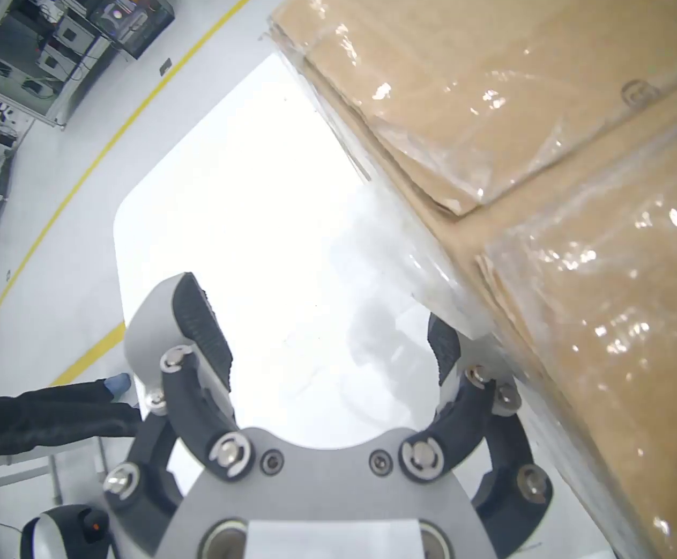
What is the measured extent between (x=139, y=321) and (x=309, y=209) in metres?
0.214

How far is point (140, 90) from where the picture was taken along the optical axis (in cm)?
172.1

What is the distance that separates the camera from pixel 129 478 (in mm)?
60

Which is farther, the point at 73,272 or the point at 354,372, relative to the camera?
the point at 73,272

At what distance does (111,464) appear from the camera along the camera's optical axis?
1.174 metres

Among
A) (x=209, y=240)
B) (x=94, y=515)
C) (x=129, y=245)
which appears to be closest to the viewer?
(x=209, y=240)

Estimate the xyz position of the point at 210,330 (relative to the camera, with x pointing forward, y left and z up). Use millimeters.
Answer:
(101, 52, -21)

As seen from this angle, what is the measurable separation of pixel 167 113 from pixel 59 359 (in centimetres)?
181.0

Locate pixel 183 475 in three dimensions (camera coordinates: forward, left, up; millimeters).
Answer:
(281, 185, -233)

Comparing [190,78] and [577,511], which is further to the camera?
[190,78]

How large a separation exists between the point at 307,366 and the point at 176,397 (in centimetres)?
18.4

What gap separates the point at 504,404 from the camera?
0.269 feet

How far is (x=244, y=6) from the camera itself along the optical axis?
144.1 centimetres

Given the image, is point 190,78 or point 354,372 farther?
point 190,78

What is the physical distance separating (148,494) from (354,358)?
0.184 m

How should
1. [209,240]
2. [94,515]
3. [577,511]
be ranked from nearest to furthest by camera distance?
1. [577,511]
2. [209,240]
3. [94,515]

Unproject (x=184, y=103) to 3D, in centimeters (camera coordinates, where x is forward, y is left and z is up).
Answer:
(147.0, 93.7, 106.8)

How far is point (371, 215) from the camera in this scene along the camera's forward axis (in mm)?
247

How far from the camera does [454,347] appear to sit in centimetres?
10.0

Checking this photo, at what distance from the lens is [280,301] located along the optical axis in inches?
10.65

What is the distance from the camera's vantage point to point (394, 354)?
21.9 centimetres

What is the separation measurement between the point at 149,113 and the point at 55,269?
1.401 metres

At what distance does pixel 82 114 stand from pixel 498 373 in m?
3.492
